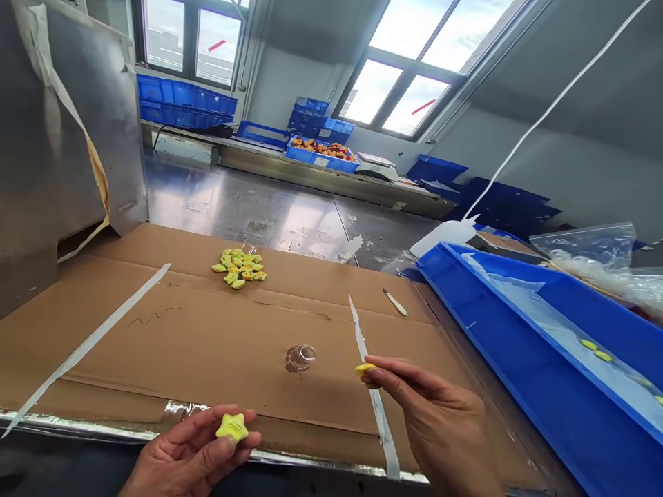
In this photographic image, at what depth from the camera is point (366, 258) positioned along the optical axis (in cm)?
68.2

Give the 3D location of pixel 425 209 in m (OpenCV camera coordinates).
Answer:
(0.558, -0.329, 1.601)

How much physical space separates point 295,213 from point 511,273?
0.676 m

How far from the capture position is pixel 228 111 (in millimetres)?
1158

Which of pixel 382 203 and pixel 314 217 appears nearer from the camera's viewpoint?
pixel 314 217

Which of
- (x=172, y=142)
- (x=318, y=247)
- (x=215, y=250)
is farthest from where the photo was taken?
(x=172, y=142)

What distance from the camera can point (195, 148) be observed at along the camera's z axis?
37.07 inches

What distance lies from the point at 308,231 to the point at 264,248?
21.2cm

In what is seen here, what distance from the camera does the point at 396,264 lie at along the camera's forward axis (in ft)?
2.380

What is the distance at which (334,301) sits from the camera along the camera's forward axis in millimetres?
452

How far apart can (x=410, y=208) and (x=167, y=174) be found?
1487 millimetres

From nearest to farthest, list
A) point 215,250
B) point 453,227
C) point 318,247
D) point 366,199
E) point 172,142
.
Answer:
1. point 215,250
2. point 318,247
3. point 453,227
4. point 172,142
5. point 366,199

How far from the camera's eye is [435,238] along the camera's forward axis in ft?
2.635

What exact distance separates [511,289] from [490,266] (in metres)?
0.139

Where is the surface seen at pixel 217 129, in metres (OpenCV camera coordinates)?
(-0.616, -0.878, 1.069)

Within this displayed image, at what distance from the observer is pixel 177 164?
990 mm

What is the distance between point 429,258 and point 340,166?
762 mm

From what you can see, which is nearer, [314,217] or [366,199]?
[314,217]

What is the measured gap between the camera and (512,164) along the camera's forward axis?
330.1 cm

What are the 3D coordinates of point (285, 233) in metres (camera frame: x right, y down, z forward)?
(-0.134, -0.059, 0.627)

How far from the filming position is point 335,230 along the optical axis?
0.765 m

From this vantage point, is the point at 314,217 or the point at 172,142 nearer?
the point at 314,217

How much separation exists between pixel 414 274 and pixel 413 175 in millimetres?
3391
